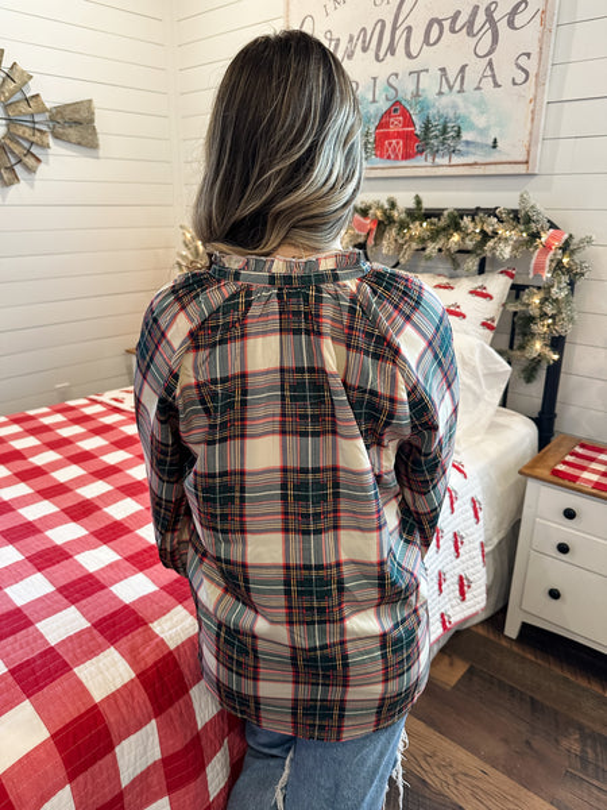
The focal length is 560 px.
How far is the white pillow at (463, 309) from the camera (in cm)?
204.7
